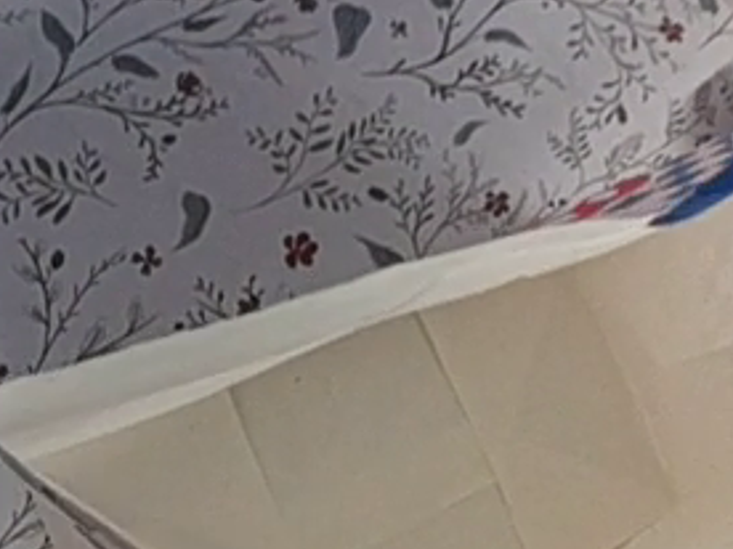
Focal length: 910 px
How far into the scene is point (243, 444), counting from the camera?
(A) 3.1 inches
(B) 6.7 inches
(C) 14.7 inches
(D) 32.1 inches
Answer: (C) 14.7 inches
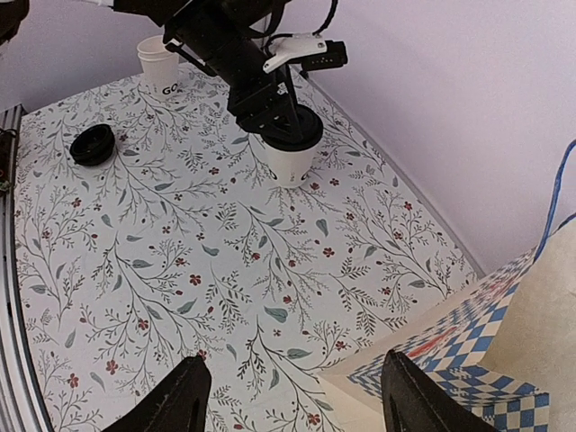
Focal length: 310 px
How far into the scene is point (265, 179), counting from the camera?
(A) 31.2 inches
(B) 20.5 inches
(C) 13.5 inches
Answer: (B) 20.5 inches
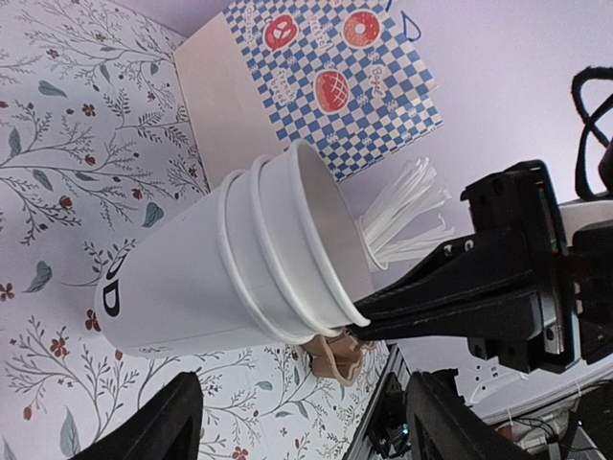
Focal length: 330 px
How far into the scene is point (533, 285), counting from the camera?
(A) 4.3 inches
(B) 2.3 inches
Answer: (A) 4.3 inches
